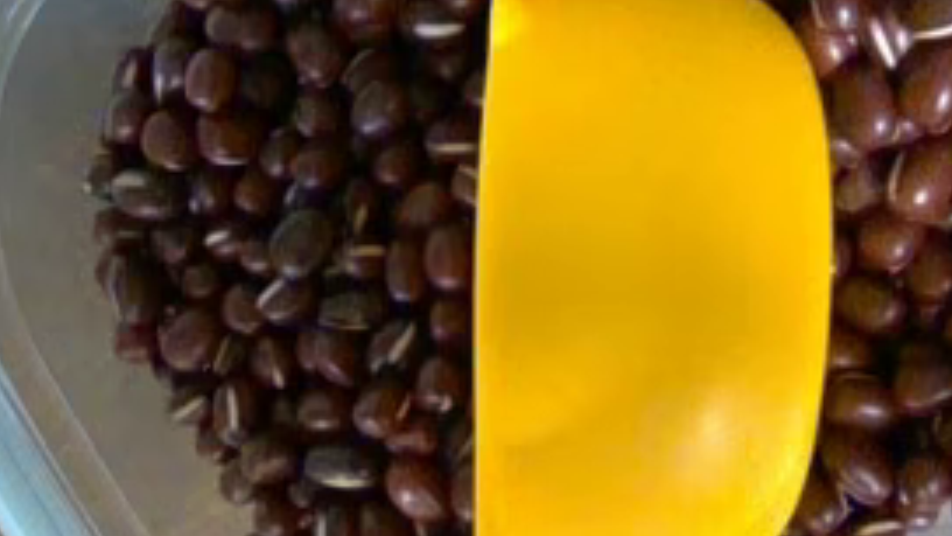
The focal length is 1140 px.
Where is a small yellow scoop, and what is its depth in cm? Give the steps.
Location: (656, 180)
Edge pixels: (479, 393), (818, 397)
Size in the image = √((818 - 479)² + (397 - 393)²) = 339 px
Actual size ≈ 3.0 cm
Depth = focal length × actual size / size in the image = 1140 × 3.0 / 339 = 10.1 cm
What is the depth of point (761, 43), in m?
0.104
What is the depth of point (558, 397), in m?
0.096
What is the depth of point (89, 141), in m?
0.128
